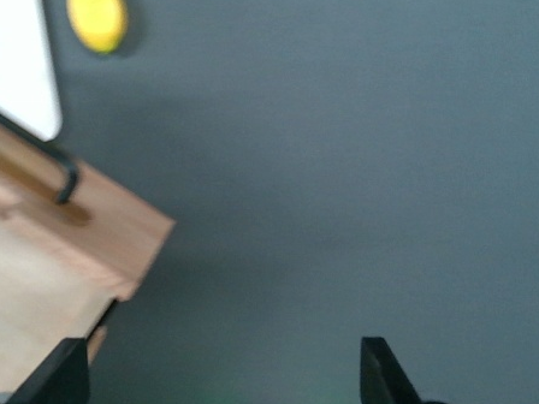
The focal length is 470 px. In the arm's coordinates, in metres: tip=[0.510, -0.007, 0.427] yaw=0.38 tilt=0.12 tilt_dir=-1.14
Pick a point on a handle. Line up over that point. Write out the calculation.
Handle: pixel (0, 119)
Going straight down, the gripper lands at: (239, 143)
Error right in the picture: about -0.159 m
Error up in the picture: about 0.060 m
Picture right, in the arm's axes = (cos(yaw), sin(yaw)) = (cos(0.38), sin(0.38)) = (0.929, 0.371)
Picture up, in the arm's axes = (-sin(yaw), cos(yaw)) = (-0.371, 0.929)
Move = error right * picture right + error up * picture up = -0.159 * (0.929, 0.371) + 0.060 * (-0.371, 0.929) = (-0.170, -0.003) m
Target = tip + move = (0.510, -0.007) + (-0.170, -0.003) = (0.340, -0.010) m
Distance to move = sqrt((-0.170)^2 + (-0.003)^2) = 0.170 m
Lined up already (within 0.02 m)? 0.170 >= 0.02, so no
